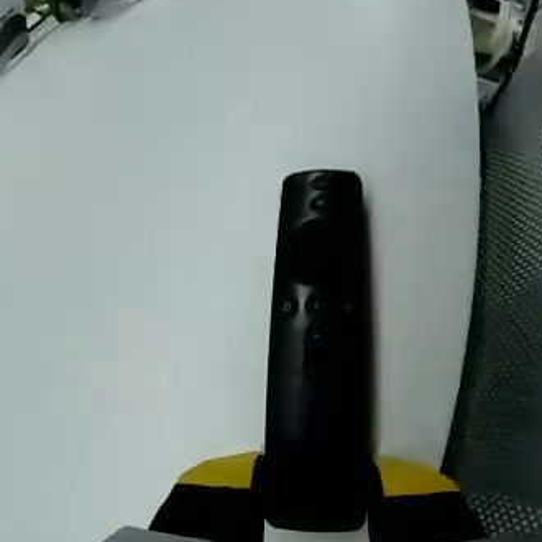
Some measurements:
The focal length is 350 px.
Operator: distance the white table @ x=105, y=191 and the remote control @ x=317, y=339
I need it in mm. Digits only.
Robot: 160
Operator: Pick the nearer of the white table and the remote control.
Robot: remote control
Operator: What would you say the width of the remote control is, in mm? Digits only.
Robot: 35
